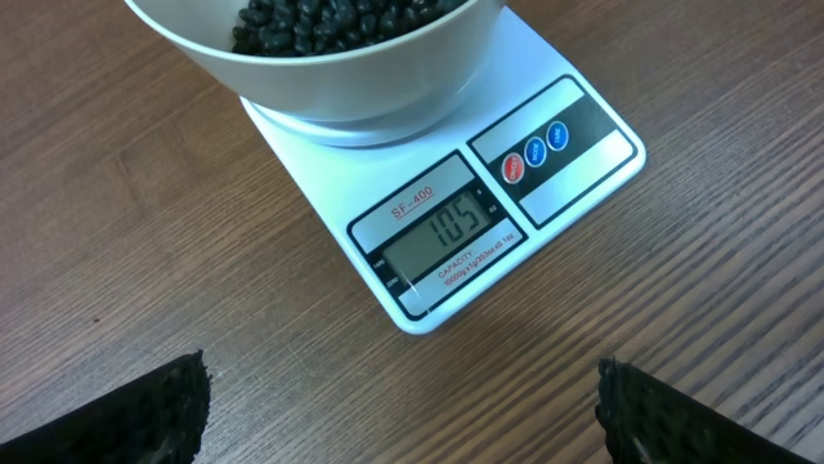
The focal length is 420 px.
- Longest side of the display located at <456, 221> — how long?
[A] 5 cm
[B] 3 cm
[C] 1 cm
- A
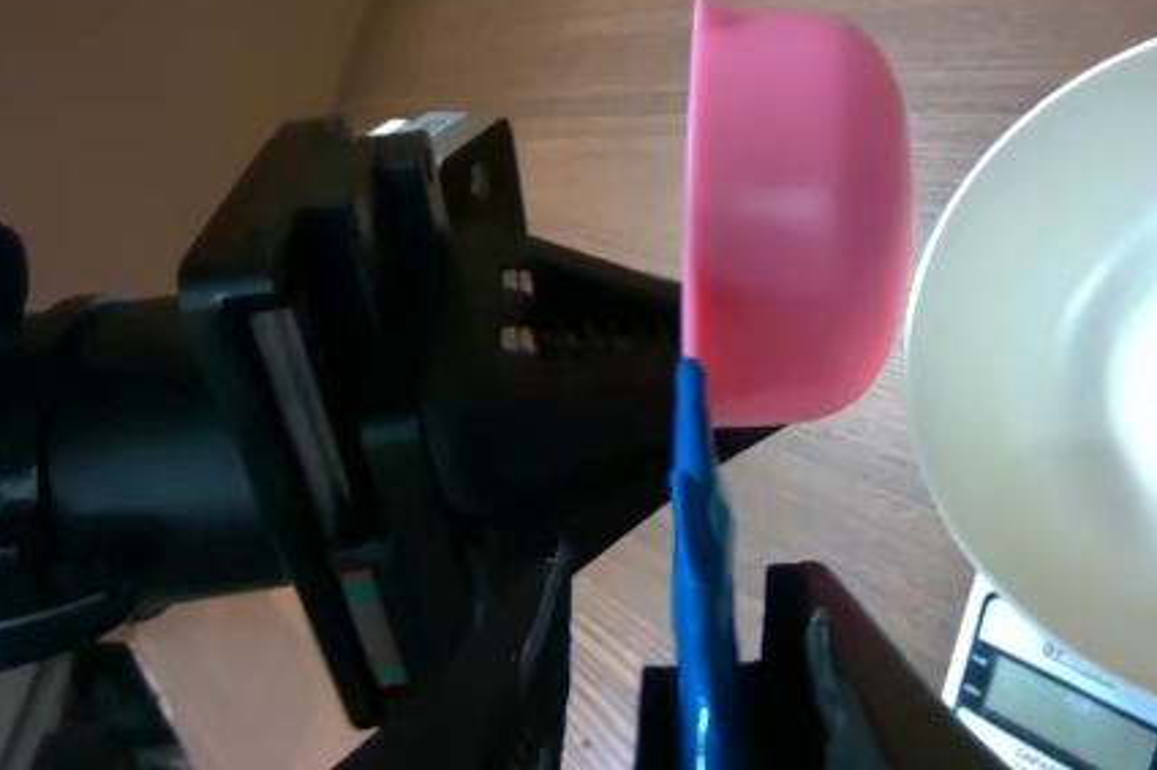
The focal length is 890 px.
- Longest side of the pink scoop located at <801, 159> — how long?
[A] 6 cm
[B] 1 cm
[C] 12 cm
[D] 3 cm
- A
